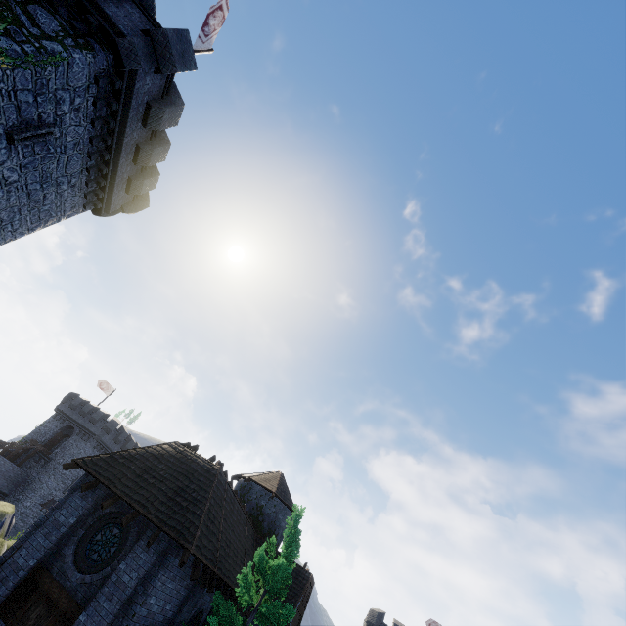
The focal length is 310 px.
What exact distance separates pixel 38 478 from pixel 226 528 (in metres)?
40.7

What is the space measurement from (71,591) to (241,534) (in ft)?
29.7

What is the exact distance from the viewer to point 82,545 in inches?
474

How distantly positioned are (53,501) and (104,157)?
47.2 m

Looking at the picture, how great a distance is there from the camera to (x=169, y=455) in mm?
15445

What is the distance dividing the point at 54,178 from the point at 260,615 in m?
20.9

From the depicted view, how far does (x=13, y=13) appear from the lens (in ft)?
32.0

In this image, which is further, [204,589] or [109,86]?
[204,589]

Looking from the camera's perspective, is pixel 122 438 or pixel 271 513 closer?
pixel 271 513

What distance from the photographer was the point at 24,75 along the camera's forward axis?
32.2 ft

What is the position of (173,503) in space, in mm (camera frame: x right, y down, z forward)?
(-5733, 7826, 12875)

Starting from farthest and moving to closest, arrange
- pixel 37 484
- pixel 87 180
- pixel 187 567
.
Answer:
pixel 37 484, pixel 87 180, pixel 187 567

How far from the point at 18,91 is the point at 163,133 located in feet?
24.3

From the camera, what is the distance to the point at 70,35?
10.7 meters

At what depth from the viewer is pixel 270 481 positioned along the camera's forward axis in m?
25.5

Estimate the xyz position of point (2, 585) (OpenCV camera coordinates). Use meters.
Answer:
(-10.81, 9.48, 10.89)

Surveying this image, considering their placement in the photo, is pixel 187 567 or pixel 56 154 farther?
pixel 56 154

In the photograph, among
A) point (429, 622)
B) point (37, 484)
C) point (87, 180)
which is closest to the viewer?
point (87, 180)

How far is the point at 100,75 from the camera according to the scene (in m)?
11.7

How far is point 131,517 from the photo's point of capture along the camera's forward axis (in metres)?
12.1

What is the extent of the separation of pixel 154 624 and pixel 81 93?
19775 mm

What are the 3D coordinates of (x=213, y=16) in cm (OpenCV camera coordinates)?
(-469, -1403, 1480)

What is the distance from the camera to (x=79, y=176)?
15398mm
